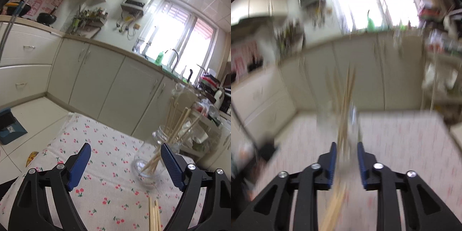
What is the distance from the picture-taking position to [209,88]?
908mm

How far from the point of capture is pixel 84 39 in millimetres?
859

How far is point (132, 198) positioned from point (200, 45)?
82.00 inches

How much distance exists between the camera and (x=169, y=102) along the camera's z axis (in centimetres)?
88.0

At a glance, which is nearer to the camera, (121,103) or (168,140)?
(168,140)

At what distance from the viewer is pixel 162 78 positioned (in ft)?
2.768

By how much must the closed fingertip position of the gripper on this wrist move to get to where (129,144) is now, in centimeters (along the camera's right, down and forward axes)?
(3.3, 5.5, 20.4)

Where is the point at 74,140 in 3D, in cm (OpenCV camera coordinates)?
(-9.8, 5.9, 24.6)

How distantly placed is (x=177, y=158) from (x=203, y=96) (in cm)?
103.1

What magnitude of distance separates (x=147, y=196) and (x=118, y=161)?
0.360 ft

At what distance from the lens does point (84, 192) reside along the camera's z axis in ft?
0.482

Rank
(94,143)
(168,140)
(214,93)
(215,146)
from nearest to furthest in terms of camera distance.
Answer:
(168,140), (94,143), (215,146), (214,93)

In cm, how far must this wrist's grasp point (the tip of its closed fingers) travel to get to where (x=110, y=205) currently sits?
12.0

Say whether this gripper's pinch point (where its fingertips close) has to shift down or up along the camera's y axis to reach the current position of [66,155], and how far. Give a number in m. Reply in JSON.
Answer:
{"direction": "down", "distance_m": 0.045}

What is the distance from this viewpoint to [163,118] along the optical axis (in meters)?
0.941

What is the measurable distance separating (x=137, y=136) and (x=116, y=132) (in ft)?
2.521

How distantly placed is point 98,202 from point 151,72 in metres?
0.943

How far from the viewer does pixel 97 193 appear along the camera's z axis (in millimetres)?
154

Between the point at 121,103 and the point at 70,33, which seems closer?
the point at 121,103

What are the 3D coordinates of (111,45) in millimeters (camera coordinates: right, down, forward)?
(-47, -629, 840)

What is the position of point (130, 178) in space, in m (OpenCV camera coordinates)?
(0.031, 0.140, 0.215)

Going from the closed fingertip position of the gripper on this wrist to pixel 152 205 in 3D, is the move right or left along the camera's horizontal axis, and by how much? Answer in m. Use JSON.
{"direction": "right", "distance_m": 0.059}

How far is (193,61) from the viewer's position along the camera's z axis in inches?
48.02

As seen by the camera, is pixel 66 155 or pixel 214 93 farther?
pixel 214 93

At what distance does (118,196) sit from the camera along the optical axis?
0.529ft

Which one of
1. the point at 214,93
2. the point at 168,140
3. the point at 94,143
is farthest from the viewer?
the point at 214,93

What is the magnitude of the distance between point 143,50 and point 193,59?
31.69 inches
